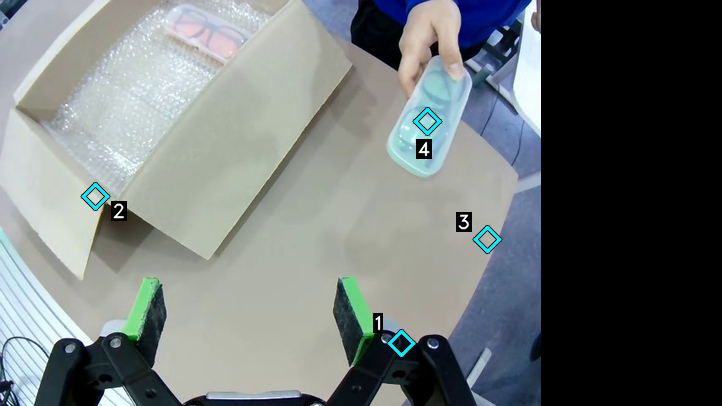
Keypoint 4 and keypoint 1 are 22.2cm apart.
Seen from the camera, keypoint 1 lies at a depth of 9.3cm.
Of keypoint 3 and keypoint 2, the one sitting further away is keypoint 3.
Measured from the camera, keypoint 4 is 24.7cm away.
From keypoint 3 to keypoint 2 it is 51.6cm.
